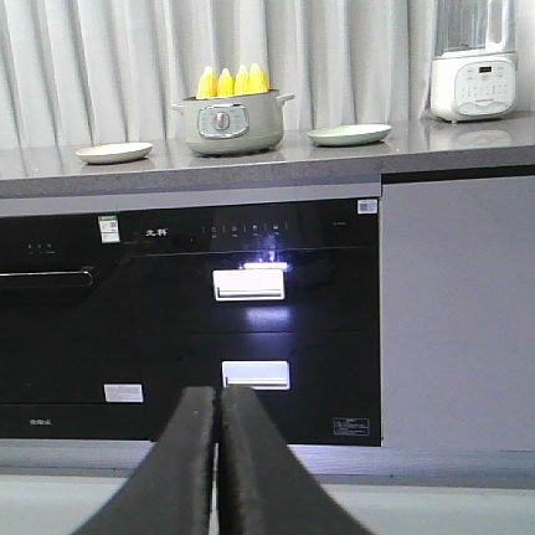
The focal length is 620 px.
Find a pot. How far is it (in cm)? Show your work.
Location: (240, 123)
Opposite edges: (185, 128), (282, 119)
Apparent size = √((282 - 185)² + (128 - 119)²) = 97 px
Actual size ≈ 23.0 cm
Distance from the camera = focal length · actual size / apparent size = 620 · 23.0 / 97 = 147.0 cm
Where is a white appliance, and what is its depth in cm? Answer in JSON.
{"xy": [474, 65], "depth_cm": 155.5}
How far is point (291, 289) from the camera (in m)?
1.407
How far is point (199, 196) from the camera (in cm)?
136.4
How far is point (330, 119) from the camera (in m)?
1.873
